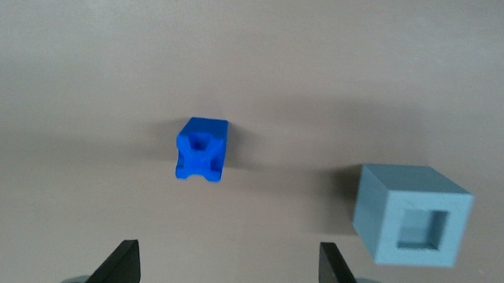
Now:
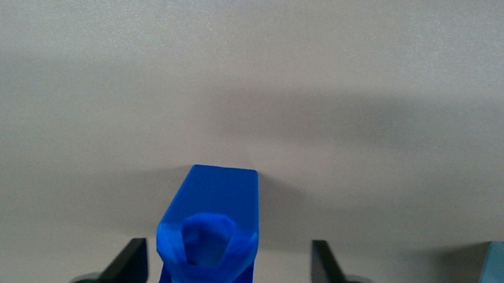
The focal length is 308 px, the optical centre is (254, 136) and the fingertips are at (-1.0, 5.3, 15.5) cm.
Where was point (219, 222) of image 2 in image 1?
[205, 136]
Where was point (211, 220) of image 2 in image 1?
[201, 136]
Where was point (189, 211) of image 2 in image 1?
[190, 131]
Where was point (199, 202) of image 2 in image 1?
[195, 129]
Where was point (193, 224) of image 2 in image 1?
[193, 137]
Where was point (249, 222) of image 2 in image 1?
[221, 136]
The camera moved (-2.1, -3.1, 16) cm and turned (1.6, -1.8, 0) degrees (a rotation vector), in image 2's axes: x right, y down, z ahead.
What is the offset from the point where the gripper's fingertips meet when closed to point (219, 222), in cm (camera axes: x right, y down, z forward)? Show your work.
Match in image 1: (205, 136)
Lens distortion: small
Without the rotation = (205, 136) rotated by (-1.6, 1.8, 0) degrees = (215, 145)
Shift in y = 145 - 222 = -77 px
Pixels from centre = 145 - 136 = 9 px
Depth = (focal length * move down - pixels from centre * move ahead) / shift = (308 * (-3.1) - 9 * 16) / (-77) = (-954.8 - 144) / (-77) = -1098.8 / (-77) = 14.3 cm
Right of the camera = (x - centre x) * depth / focal length = (219 - 254) * 14.3 / 308 = -1.6 cm
Down from the camera = (y - centre y) * depth / focal length = (222 - 136) * 14.3 / 308 = 4.0 cm
From the fingertips = (right, down, depth) - fingertips = (-1.6, 4.0, 14.3) - (-1.0, 5.3, 15.5) = (-0.6, -1.3, -1.2) cm
Would closing now pinch that exact spot? maybe
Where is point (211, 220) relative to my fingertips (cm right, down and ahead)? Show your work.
Match in image 1: (201, 136)
Lens distortion: small
Without the rotation = (201, 136) rotated by (-1.6, 1.8, 0) degrees = (211, 145)
Shift in y = 145 - 220 = -75 px
Pixels from centre = 145 - 136 = 9 px
Depth = (focal length * move down - pixels from centre * move ahead) / shift = (308 * (-3.1) - 9 * 16) / (-75) = (-954.8 - 144) / (-75) = -1098.8 / (-75) = 14.7 cm
Right of the camera = (x - centre x) * depth / focal length = (211 - 254) * 14.7 / 308 = -2.1 cm
Down from the camera = (y - centre y) * depth / focal length = (220 - 136) * 14.7 / 308 = 4.0 cm
From the fingertips = (right, down, depth) - fingertips = (-2.1, 4.0, 14.7) - (-1.0, 5.3, 15.5) = (-1.1, -1.3, -0.8) cm
Would closing now pinch that exact spot? maybe
